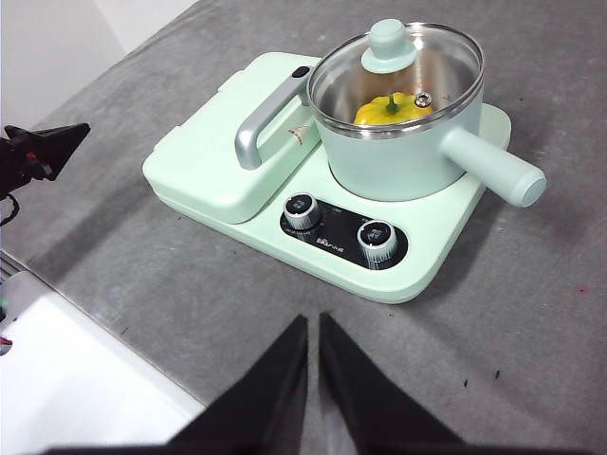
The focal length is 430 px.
Planning a pinch grasp: is the lid narrower than the 8in finger gap?
Yes
How long would the lid be if I held it up to a ruler?
6.0in
Find the real distance, not the image one, between the pumpkin at (x=391, y=111) and the lid at (x=403, y=59).
2.0in
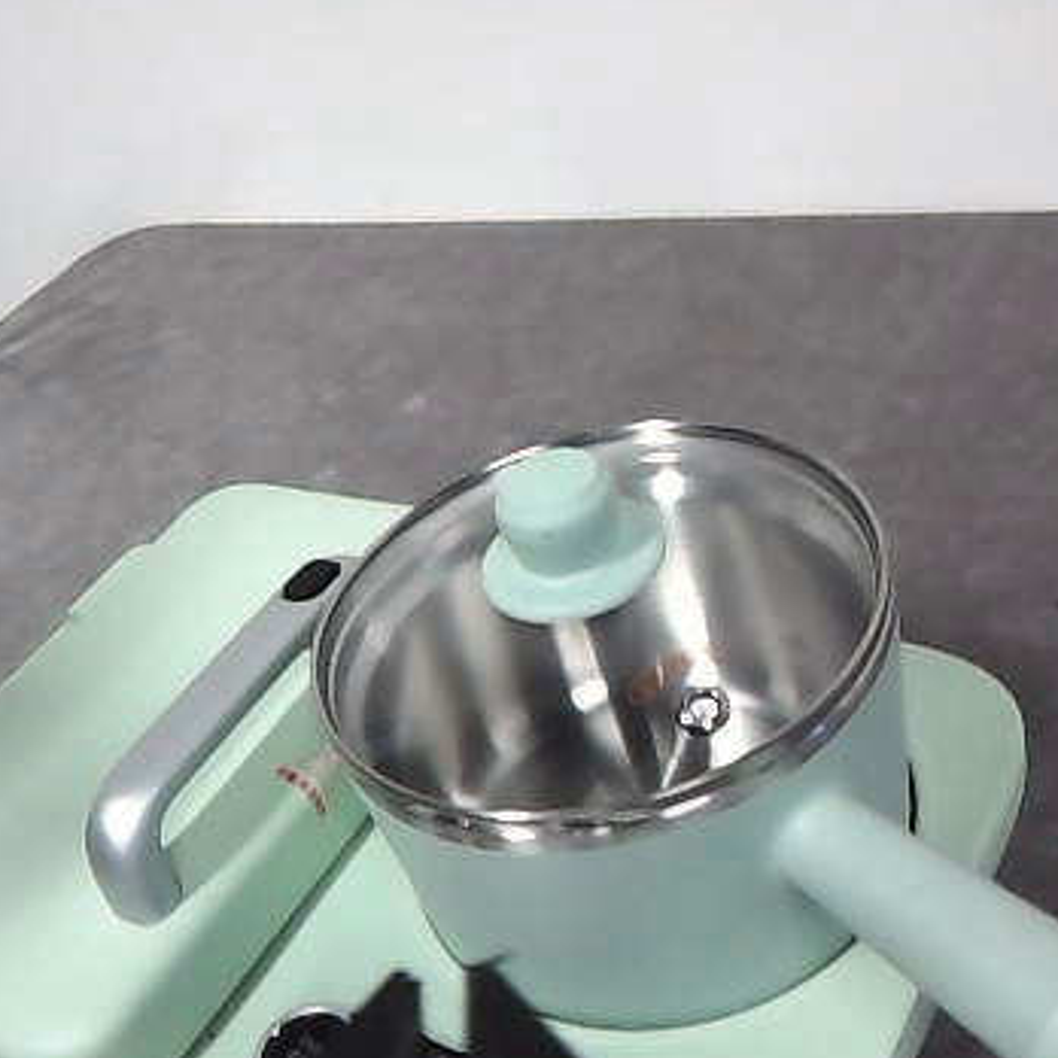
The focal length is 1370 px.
Find the real distance, not the image one, between the lid at (x=594, y=615) and the steamer at (x=658, y=874).
2.7in
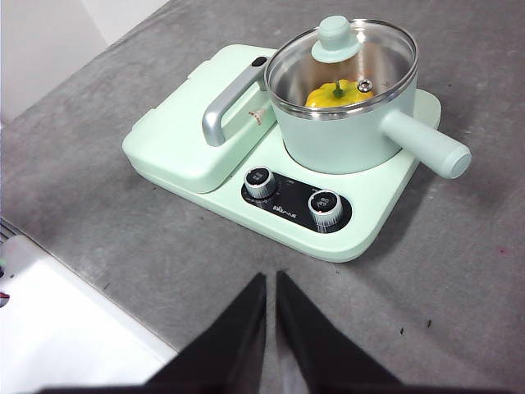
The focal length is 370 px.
Find the real distance, not the image one, between the lid at (x=343, y=67) and the small steamer at (x=349, y=130).
2.8in
